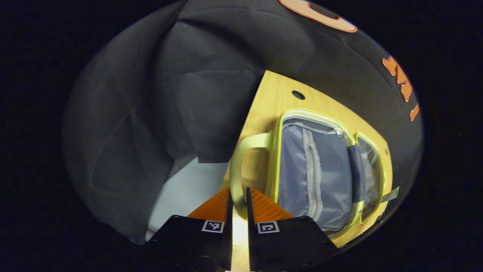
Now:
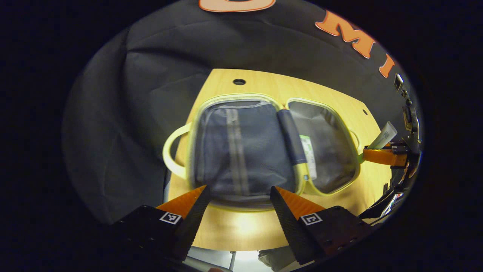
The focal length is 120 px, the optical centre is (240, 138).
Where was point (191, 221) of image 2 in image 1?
on the gripper
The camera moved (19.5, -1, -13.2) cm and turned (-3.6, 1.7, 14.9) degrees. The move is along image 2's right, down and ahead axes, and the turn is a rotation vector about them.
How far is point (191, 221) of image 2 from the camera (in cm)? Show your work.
In image 1: it moves with the camera, so can't triangulate
Depth ≈ 7.1 cm
